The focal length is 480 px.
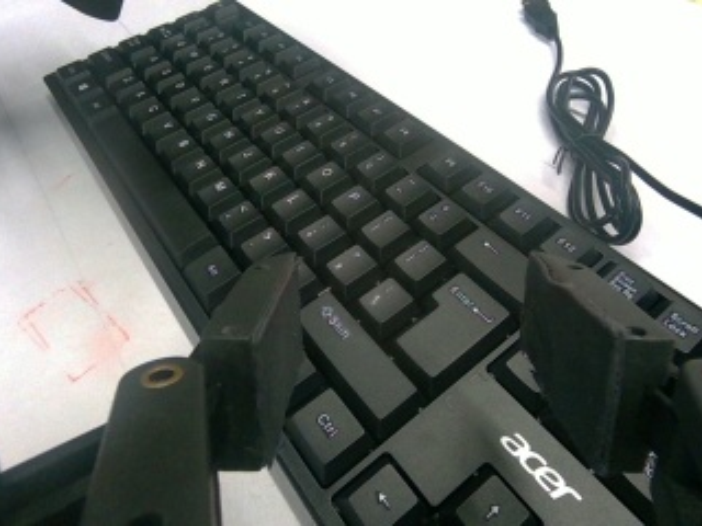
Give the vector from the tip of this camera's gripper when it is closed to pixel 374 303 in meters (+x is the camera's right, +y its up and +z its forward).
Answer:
(-0.006, -0.007, 0.042)

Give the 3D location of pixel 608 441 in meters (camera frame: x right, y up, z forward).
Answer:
(0.040, -0.028, 0.072)

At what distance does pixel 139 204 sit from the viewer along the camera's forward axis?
0.203 metres

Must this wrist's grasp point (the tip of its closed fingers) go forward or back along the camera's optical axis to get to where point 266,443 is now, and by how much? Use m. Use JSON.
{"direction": "back", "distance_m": 0.035}

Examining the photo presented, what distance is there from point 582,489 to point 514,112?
188mm

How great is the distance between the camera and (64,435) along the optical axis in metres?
0.160

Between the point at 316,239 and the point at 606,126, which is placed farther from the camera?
the point at 606,126

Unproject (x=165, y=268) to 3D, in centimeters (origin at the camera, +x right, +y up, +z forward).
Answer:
(-7.0, -0.2, 18.3)

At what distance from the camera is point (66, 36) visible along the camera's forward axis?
34.0 cm

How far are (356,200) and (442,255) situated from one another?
0.130 ft

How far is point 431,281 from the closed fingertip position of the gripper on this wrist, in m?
0.049

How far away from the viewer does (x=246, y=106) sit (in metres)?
0.232

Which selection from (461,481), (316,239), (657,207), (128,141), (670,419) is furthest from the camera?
(128,141)

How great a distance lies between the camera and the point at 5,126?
0.278m

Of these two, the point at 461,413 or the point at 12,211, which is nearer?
the point at 461,413

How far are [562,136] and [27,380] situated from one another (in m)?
0.247

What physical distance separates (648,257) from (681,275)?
0.013 m

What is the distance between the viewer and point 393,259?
16.3cm

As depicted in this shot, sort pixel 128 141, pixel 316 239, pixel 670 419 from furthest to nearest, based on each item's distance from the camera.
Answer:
pixel 128 141 > pixel 316 239 > pixel 670 419

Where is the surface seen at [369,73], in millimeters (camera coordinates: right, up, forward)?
(11, 111, 279)

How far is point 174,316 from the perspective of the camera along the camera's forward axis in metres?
0.185

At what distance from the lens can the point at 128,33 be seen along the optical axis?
0.336 metres

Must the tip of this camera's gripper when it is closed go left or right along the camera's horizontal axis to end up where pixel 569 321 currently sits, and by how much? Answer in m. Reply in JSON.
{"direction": "right", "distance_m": 0.024}

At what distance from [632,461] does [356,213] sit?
0.124 m

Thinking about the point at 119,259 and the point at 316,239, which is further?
the point at 119,259

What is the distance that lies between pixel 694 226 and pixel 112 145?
0.848 feet

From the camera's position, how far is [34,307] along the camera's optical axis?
195 millimetres
